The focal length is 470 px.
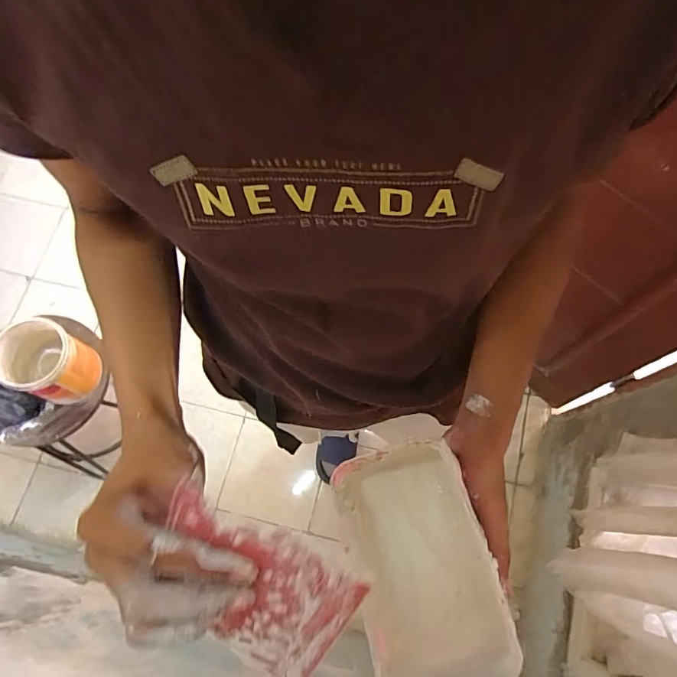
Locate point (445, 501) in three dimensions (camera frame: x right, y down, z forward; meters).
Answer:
(0.098, 0.149, 0.420)

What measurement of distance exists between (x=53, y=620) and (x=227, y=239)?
38.79 inches

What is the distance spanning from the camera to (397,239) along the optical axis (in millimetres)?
298

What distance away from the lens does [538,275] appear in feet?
1.333

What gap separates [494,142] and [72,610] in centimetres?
115.9

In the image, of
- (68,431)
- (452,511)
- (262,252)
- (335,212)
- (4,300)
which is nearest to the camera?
(335,212)

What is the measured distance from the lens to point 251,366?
48.2cm

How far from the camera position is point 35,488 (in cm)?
149.8

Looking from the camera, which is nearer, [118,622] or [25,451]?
[118,622]

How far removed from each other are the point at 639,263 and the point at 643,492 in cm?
44.7

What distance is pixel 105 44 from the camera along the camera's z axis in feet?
0.669

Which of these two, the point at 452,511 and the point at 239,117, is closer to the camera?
the point at 239,117

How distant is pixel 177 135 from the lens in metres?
0.232

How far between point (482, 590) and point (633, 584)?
1.814 feet

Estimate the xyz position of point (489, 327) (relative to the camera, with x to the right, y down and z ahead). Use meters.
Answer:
(0.142, -0.010, 0.439)

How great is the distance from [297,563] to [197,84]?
22.4cm

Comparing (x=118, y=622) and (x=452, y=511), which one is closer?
(x=452, y=511)

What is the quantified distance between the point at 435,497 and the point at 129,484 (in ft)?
0.869

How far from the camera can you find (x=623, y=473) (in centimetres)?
96.8

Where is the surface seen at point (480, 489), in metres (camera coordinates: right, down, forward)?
(0.125, 0.132, 0.402)

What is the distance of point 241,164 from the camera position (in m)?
0.249

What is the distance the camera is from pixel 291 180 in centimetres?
25.7

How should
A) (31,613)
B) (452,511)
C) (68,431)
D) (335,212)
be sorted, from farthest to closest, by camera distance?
(68,431) → (31,613) → (452,511) → (335,212)
